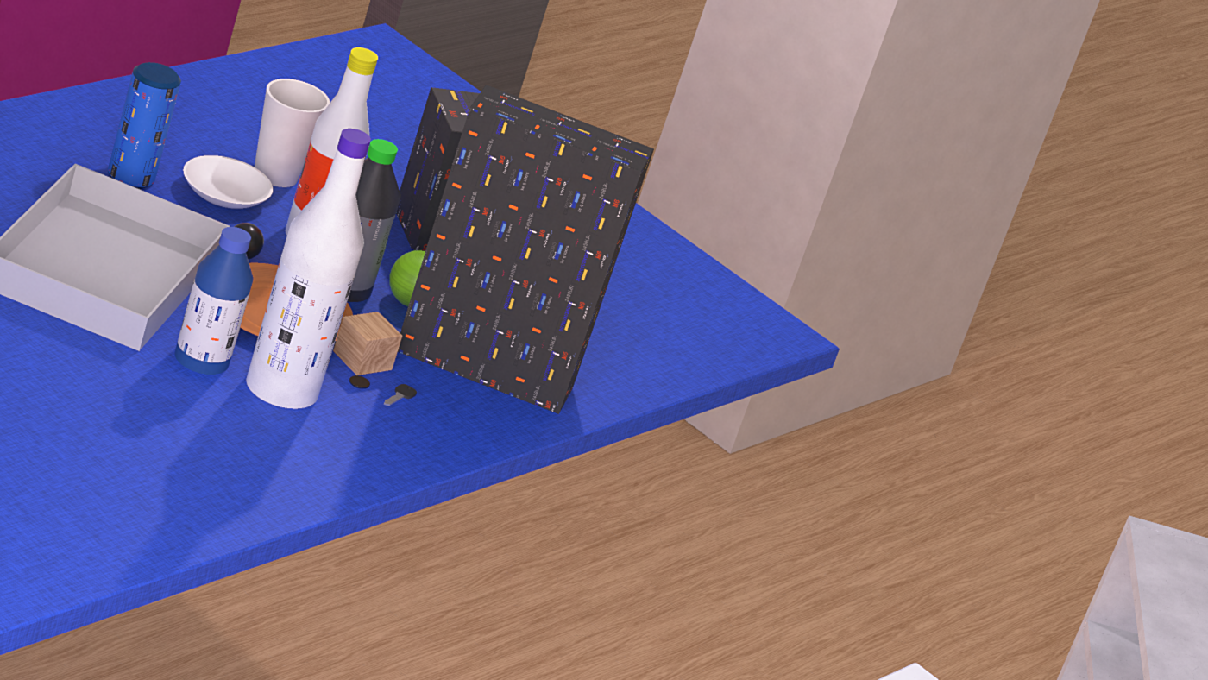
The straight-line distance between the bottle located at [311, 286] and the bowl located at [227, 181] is 0.5 m.
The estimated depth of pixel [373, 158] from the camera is 3.8 m.
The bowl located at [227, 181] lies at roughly 4.1 m from the camera.
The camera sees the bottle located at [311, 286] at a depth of 3.6 m.
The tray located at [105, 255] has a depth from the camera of 3.8 m.
